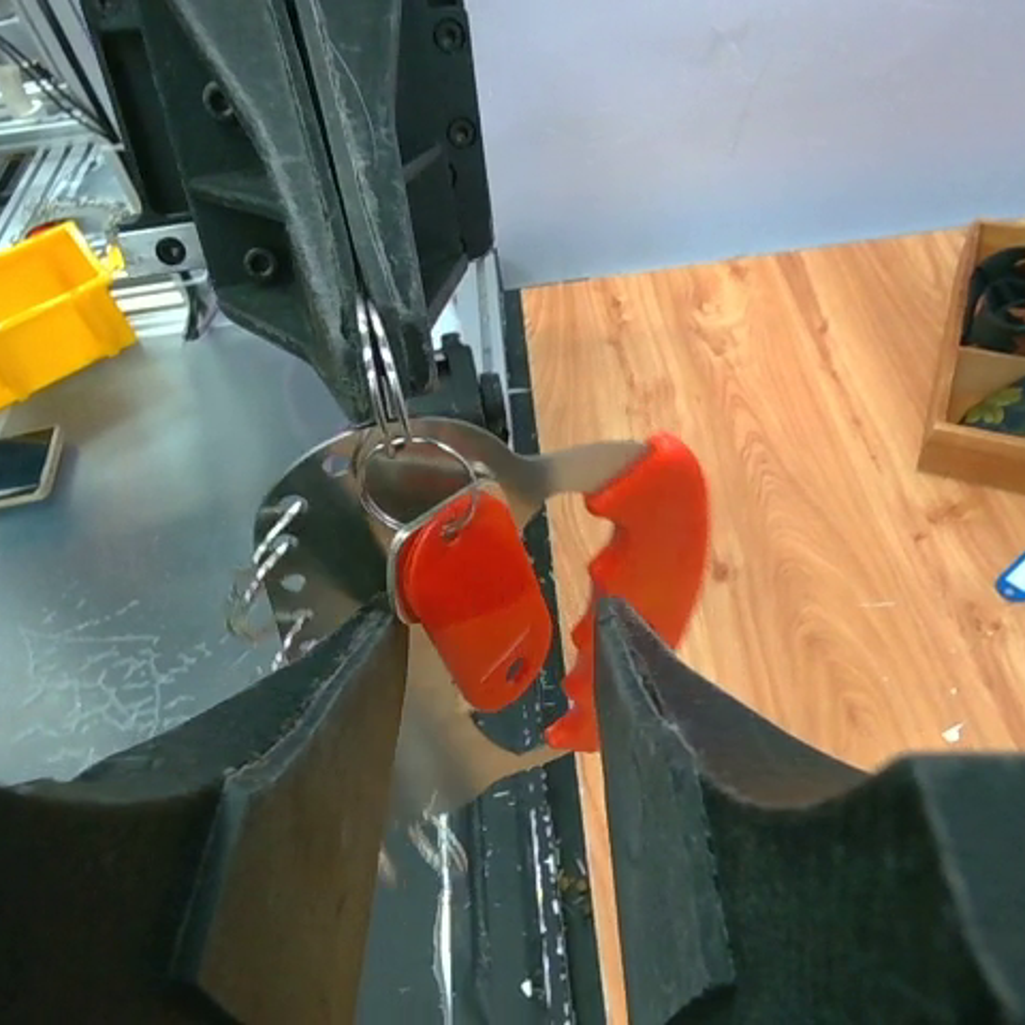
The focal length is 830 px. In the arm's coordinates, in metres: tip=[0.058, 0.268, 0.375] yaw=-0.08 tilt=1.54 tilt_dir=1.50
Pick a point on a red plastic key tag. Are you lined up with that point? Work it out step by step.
Red plastic key tag: at (466, 577)
Spot straight below the gripper: (497, 616)
Error right in the picture: about 0.000 m
Error up in the picture: about -0.011 m, after correcting for the viewing angle (in raw pixels, the point is above the landing spot)
Picture right, in the arm's axes = (cos(yaw), sin(yaw)) = (cos(-0.08), sin(-0.08)) = (0.997, -0.080)
Picture up, in the arm's axes = (-sin(yaw), cos(yaw)) = (0.080, 0.997)
Move = error right * picture right + error up * picture up = 0.000 * (0.997, -0.080) + (-0.011) * (0.080, 0.997) = (-0.001, -0.011) m
New position = tip + move = (0.058, 0.268) + (-0.001, -0.011) = (0.057, 0.257) m
Distance to move = sqrt((-0.001)^2 + (-0.011)^2) = 0.011 m
Lined up (within 0.02 m)? 0.011 < 0.02, so yes
